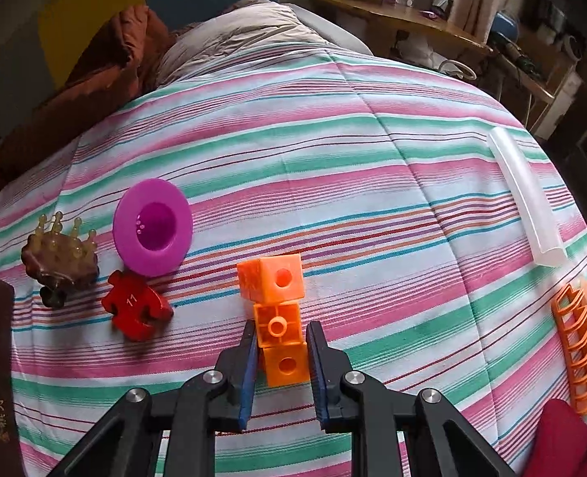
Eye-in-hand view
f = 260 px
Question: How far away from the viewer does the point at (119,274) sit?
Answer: 12.9 centimeters

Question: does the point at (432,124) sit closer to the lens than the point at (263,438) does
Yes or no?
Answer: no

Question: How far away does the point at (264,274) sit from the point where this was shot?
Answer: 10.1 centimeters

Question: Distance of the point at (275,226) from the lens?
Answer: 15.8 centimeters

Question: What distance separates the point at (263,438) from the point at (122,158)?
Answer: 25.0 centimeters

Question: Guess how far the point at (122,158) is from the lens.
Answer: 19.3 centimeters

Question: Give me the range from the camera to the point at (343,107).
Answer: 21.7 centimeters

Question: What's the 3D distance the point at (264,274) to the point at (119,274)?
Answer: 9.9 centimeters

